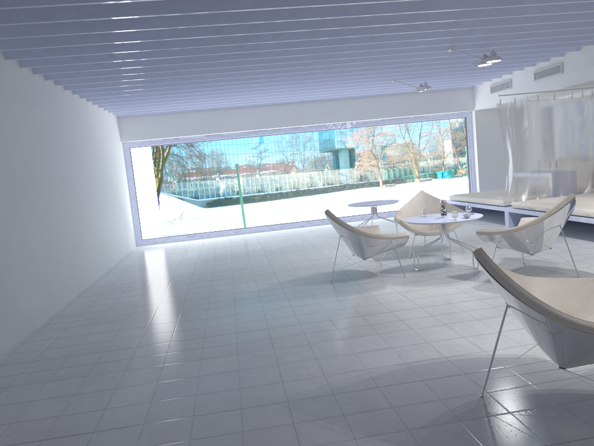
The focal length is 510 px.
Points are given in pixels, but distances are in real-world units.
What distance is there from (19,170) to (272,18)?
106 inches

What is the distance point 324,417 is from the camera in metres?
2.54

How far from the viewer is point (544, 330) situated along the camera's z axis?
7.36ft

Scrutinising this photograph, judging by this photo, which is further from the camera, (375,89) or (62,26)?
(375,89)

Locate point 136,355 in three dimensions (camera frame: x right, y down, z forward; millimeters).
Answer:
(-1161, 955, 3724)

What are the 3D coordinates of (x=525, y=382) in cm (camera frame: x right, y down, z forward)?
(120, 83, 270)

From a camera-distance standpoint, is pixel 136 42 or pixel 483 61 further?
pixel 483 61

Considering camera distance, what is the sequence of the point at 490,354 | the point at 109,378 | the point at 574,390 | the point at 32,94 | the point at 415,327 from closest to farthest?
the point at 574,390 → the point at 490,354 → the point at 109,378 → the point at 415,327 → the point at 32,94

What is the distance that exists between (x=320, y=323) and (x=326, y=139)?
8342 millimetres

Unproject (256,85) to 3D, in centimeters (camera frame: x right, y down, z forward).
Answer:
(-61, -207, 775)

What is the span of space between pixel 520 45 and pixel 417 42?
1536 mm

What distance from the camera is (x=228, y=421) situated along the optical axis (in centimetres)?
259

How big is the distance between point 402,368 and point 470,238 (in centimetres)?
458

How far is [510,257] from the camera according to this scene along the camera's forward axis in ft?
18.7

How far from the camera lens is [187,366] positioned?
11.2 feet

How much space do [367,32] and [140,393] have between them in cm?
392

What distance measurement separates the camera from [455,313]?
3954 mm

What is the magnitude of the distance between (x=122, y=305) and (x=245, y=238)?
440 cm

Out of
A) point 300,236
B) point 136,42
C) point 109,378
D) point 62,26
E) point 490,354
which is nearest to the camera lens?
point 490,354

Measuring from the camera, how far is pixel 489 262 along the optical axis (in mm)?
2425

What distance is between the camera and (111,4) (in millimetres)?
3788

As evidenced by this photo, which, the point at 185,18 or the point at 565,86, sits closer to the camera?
the point at 185,18

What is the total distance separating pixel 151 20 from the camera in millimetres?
4166
